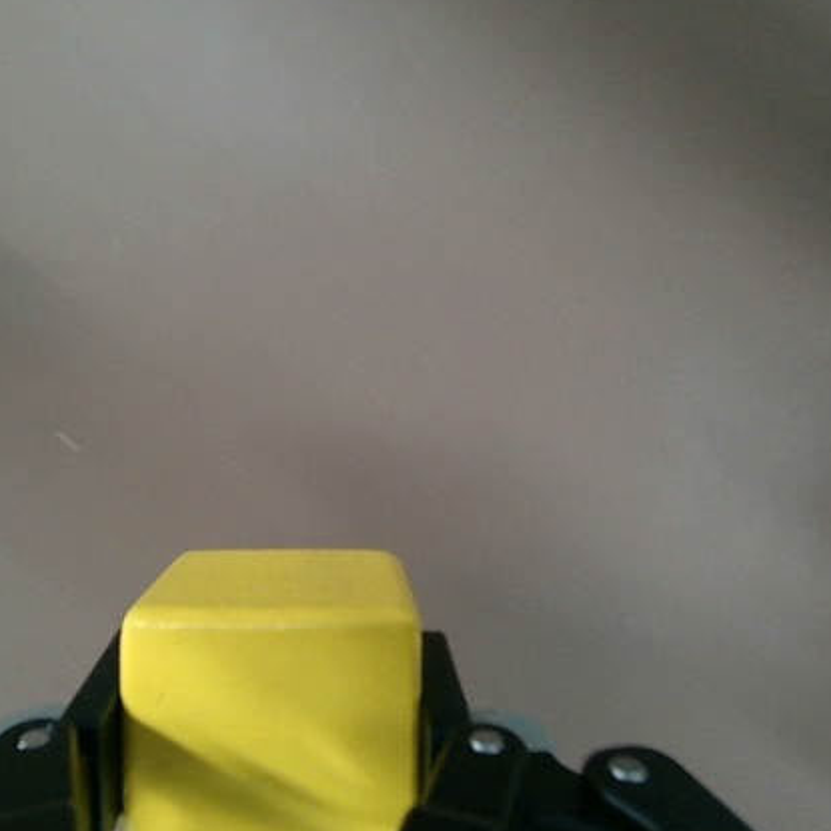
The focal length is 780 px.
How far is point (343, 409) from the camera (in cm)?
46.1
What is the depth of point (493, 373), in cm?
45.3
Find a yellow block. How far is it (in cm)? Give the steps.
Position in the image: (273, 659)
Opposite edges: (127, 709), (417, 709)
Apparent size = 417 - 127 = 290 px
True size ≈ 4.9 cm
Distance from the camera = focal length × true size / apparent size = 780 × 4.9 / 290 = 13.2 cm
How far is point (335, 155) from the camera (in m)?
0.44
